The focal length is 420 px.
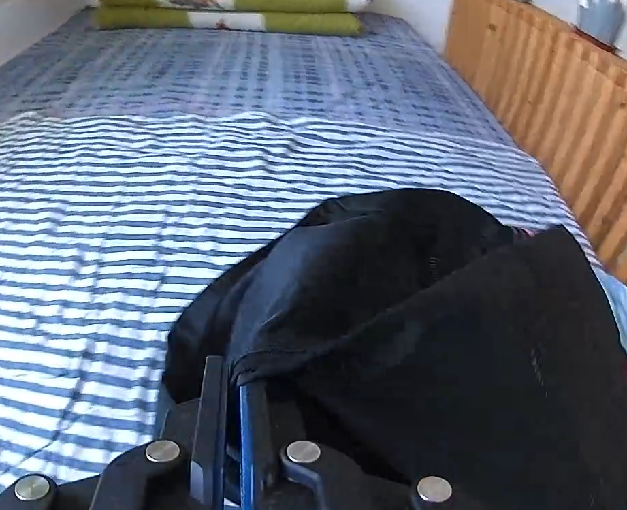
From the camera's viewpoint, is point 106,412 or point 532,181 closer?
point 106,412

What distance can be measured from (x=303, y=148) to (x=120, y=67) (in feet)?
1.948

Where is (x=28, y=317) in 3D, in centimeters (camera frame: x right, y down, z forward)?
(-28.8, 6.6, 35.7)

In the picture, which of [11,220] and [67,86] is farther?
[67,86]

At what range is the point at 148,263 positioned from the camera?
43.2 cm

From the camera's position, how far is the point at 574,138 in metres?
0.678

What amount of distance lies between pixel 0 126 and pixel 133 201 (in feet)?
1.420

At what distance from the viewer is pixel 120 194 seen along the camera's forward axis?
51.1 centimetres

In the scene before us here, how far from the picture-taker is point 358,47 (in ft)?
3.721

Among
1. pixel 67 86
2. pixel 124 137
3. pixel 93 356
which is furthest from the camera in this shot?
pixel 67 86

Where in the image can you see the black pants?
(434, 331)

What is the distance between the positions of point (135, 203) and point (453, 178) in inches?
18.49

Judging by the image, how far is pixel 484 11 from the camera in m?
0.974

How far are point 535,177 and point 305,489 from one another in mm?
771

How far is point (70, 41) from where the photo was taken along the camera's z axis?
1058 millimetres

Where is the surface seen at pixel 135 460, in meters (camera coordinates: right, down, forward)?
(-0.031, 0.038, 0.066)

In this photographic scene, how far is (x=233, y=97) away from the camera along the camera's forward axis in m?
0.770

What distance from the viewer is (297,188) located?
55.3 centimetres
